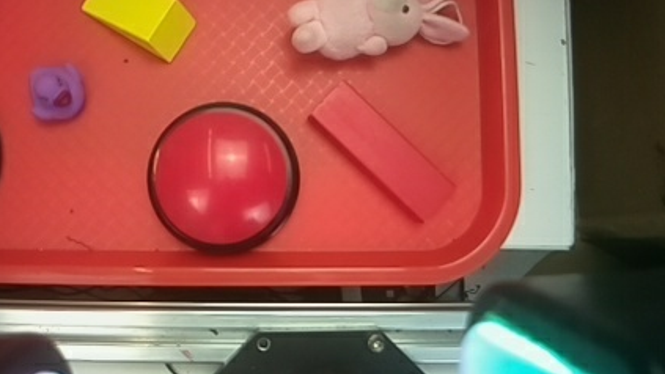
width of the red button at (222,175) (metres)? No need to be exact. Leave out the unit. 0.08
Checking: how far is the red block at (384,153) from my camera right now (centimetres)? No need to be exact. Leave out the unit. 30
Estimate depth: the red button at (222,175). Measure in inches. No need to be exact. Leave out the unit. 11
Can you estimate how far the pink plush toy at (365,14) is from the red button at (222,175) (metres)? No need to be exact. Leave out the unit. 0.13
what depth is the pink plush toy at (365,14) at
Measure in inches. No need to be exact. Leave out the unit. 12
